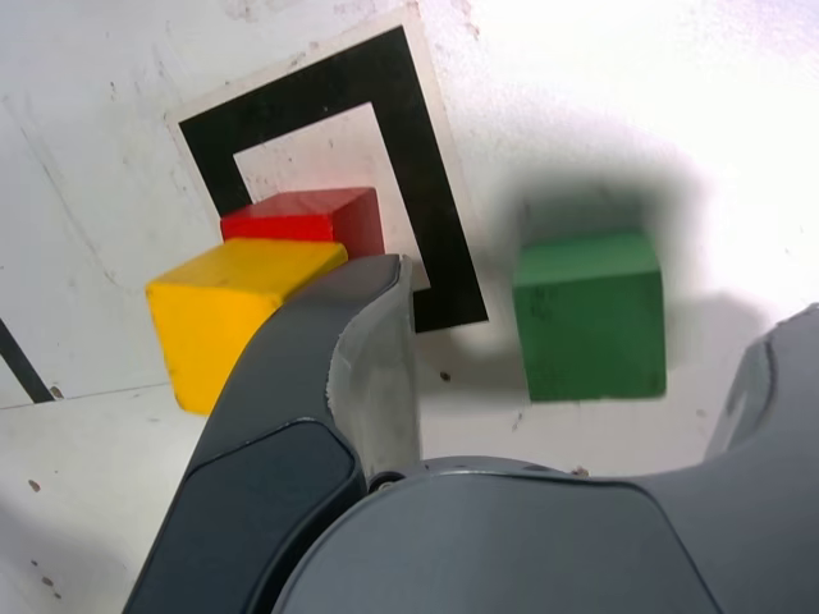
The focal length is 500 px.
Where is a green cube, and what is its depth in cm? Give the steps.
Pixel: (590, 312)
Edge pixels: (515, 320), (662, 314)
Apparent size = √((662 - 515)² + (320 - 314)²) = 147 px
Physical size ≈ 3.9 cm
Depth = focal length · physical size / apparent size = 500 · 3.9 / 147 = 13.3 cm
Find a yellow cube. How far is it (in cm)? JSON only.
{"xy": [232, 307], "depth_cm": 12.3}
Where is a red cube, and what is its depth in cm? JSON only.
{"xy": [312, 220], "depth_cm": 15.2}
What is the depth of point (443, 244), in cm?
18.5
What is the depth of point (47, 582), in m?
0.40
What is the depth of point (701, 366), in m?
0.18
